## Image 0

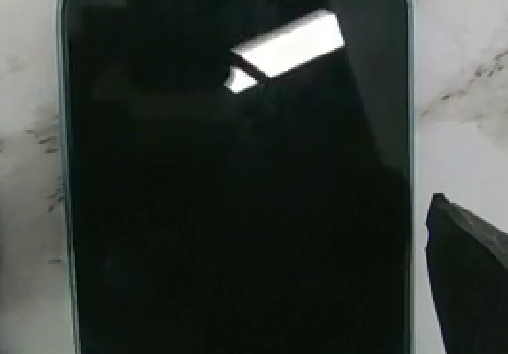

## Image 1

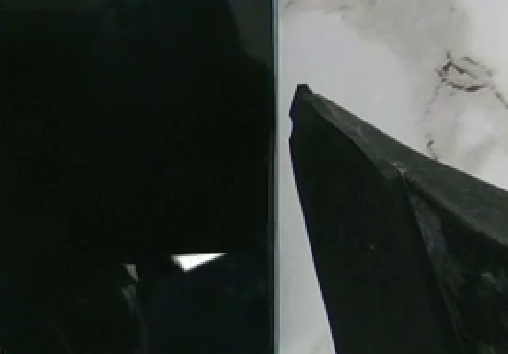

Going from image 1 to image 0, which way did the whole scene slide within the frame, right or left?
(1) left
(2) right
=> 2
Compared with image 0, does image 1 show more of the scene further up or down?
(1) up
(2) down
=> 2
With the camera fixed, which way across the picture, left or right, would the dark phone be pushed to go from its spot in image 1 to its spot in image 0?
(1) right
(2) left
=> 1
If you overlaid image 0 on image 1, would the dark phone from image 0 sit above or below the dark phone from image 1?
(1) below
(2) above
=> 1
